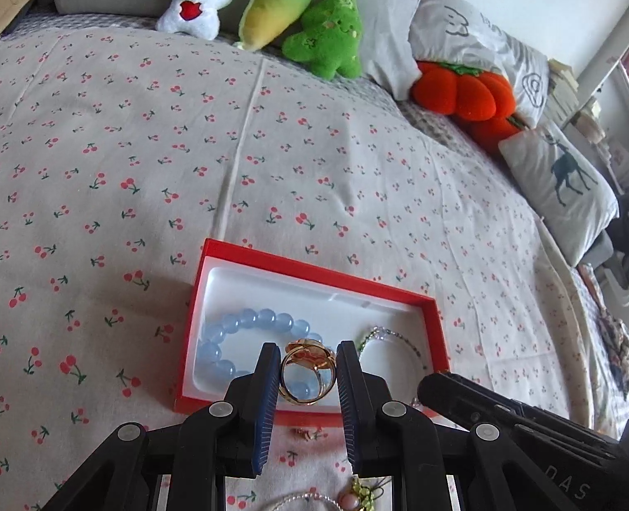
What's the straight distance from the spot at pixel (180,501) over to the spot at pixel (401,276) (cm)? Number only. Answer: 28.7
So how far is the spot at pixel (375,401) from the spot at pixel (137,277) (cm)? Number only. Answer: 17.5
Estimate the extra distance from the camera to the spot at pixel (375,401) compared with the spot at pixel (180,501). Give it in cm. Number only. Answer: 4.0
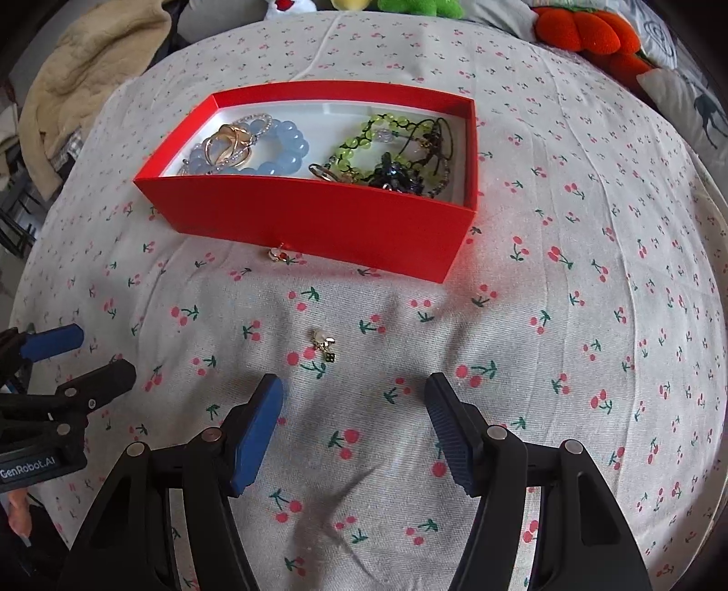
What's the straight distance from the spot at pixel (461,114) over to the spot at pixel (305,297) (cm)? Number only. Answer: 13.6
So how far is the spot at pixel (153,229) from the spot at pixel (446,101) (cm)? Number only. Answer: 21.4
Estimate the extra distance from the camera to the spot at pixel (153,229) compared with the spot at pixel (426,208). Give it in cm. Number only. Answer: 7.0
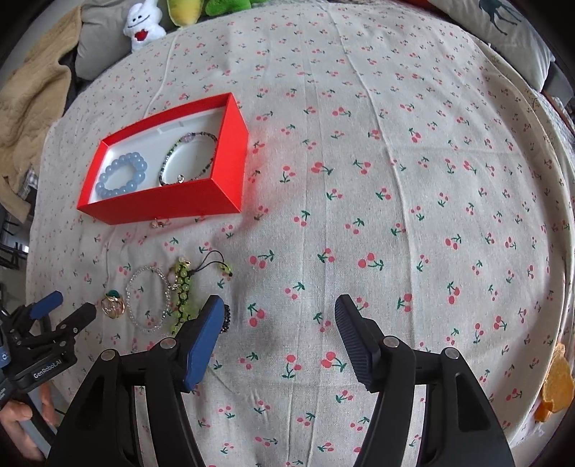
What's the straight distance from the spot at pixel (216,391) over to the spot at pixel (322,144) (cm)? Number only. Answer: 22.8
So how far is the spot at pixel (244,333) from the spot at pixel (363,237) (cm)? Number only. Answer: 11.5
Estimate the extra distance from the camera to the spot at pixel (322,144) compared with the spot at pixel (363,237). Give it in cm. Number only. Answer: 2.9
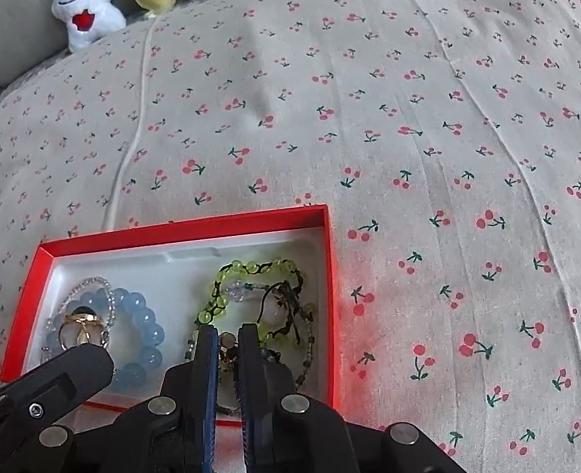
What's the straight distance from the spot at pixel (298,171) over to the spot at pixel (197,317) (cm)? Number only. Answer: 11.7
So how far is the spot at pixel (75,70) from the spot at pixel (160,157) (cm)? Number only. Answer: 24.3
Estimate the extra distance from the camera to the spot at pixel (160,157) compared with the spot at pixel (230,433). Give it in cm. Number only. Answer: 11.1
